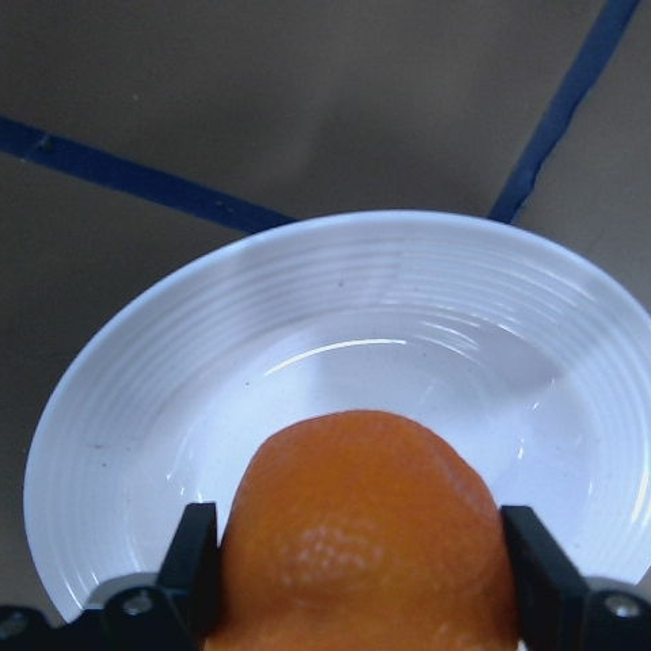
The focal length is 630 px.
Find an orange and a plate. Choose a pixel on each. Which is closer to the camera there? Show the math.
Orange: pixel (364, 536), depth ~ 12.5 cm
Plate: pixel (460, 324), depth ~ 19.4 cm
Comparison: 12.5 < 19.4
Closer: orange
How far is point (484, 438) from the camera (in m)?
0.233
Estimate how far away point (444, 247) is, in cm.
17.3
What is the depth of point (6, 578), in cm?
25.8
